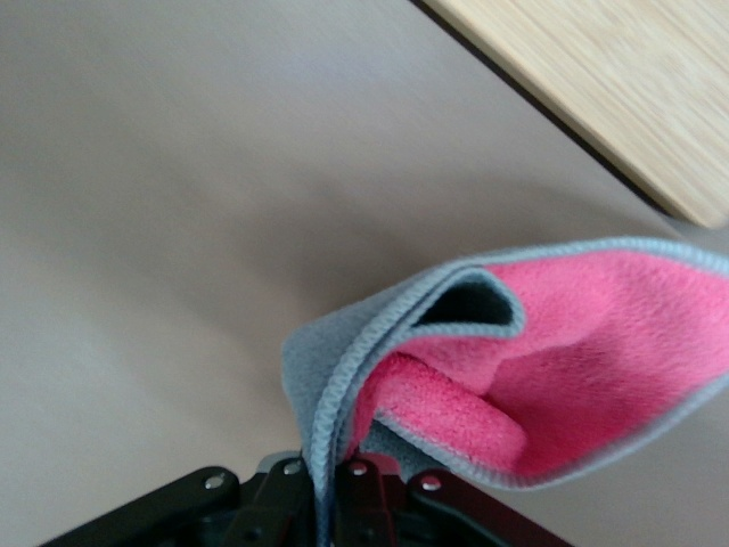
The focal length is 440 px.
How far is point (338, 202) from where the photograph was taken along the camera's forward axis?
0.605 feet

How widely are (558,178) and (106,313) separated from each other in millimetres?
214

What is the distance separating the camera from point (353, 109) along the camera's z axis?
6.81 inches

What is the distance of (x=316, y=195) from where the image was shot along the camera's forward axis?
185 mm

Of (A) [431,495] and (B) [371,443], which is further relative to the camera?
(B) [371,443]

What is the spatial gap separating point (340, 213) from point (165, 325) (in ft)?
0.337

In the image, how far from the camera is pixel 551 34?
0.151m

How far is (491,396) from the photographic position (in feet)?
0.613

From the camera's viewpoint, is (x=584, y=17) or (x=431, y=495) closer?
(x=431, y=495)

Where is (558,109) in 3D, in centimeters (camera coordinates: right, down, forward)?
(7.0, -6.0, 16.0)

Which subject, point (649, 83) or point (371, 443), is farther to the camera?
point (371, 443)

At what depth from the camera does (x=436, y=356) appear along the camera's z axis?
6.72 inches

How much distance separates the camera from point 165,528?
9.4 centimetres

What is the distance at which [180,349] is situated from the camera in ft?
0.706

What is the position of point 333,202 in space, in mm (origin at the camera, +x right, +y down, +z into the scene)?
(-14, -31, 185)

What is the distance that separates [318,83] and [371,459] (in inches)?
5.41

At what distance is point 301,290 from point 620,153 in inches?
5.43
